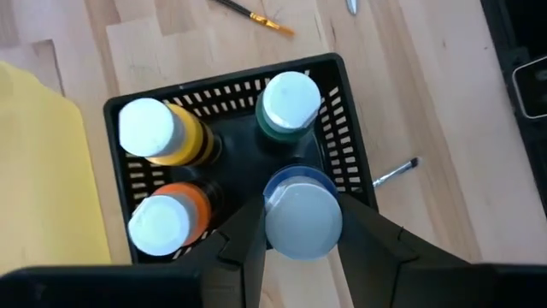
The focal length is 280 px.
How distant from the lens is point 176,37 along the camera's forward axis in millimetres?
229

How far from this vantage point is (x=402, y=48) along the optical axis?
235mm

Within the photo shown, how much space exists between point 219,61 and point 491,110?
9.25 inches

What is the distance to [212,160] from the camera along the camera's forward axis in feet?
0.68

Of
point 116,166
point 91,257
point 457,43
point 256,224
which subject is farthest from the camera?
point 457,43

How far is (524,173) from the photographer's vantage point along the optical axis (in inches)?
9.15

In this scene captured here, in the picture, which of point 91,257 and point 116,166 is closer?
point 116,166

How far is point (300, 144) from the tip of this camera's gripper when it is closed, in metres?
0.12

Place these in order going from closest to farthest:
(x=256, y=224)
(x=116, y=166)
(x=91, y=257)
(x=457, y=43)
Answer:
1. (x=256, y=224)
2. (x=116, y=166)
3. (x=91, y=257)
4. (x=457, y=43)

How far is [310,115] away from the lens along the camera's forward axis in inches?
5.01

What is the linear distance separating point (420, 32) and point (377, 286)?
0.786 ft

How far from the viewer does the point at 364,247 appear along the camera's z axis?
0.250 feet

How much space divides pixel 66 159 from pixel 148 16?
0.13 metres

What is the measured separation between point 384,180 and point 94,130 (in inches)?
9.45

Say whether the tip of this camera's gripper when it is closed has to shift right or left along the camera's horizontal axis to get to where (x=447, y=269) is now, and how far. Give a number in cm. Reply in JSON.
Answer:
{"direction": "right", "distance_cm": 1.9}

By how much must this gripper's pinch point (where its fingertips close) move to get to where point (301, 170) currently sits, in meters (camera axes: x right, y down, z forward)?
(0.000, -0.014, 0.002)

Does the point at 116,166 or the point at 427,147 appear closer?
the point at 116,166

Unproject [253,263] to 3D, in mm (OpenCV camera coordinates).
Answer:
(-6, 28, 72)

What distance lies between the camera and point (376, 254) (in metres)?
0.07

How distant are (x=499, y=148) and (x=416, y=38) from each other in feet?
0.39

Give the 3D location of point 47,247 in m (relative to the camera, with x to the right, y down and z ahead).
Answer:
(-0.180, 0.072, 0.216)

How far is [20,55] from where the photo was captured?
22.4 cm

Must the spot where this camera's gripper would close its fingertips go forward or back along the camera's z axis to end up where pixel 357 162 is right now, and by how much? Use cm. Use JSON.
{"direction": "forward", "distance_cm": 6.8}

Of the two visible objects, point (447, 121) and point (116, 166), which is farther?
point (447, 121)

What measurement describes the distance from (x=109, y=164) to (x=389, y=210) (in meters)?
0.23

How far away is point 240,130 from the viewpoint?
225mm

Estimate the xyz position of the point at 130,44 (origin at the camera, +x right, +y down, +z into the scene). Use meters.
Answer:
(-0.121, -0.093, 0.228)
